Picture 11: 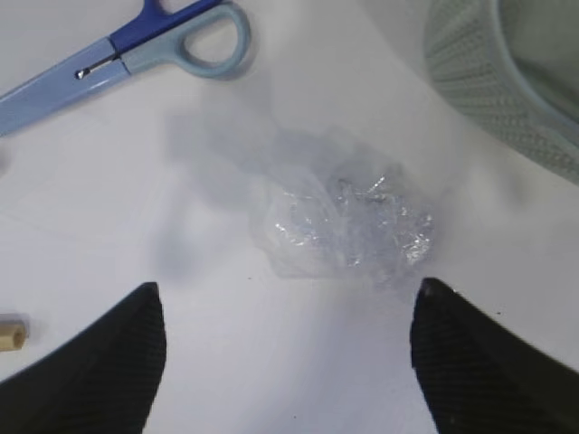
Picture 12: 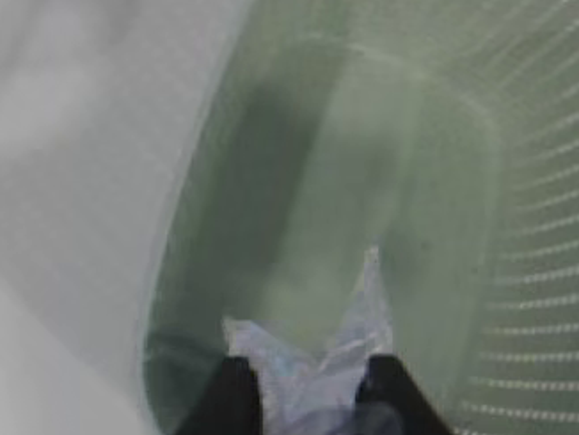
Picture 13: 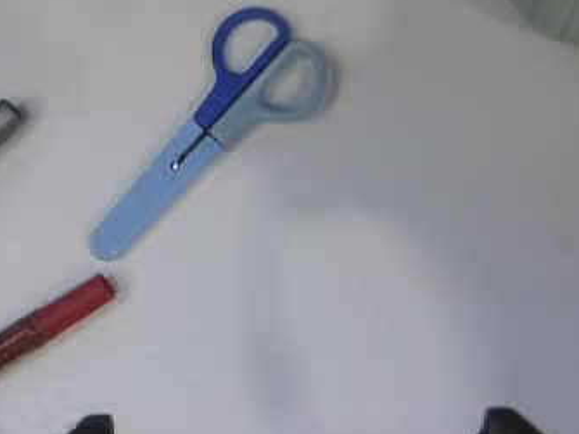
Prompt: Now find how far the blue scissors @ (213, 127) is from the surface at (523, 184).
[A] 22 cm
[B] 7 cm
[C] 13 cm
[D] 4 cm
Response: [C]

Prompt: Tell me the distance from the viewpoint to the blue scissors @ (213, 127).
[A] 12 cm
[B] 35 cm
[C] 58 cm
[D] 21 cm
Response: [B]

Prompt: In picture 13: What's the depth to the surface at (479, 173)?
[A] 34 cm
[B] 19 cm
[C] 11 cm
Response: [A]

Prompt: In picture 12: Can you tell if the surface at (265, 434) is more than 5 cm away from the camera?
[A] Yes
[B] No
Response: [A]

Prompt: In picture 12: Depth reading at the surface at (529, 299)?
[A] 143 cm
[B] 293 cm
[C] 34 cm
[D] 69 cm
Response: [C]

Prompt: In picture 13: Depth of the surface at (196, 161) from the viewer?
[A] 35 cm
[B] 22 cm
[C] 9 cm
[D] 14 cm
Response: [A]

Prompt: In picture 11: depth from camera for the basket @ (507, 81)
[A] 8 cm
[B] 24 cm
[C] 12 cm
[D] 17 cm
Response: [C]

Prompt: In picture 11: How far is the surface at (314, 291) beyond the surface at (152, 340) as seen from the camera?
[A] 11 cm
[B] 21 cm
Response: [A]

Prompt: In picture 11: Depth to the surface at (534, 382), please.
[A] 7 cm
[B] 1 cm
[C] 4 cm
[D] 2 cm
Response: [A]

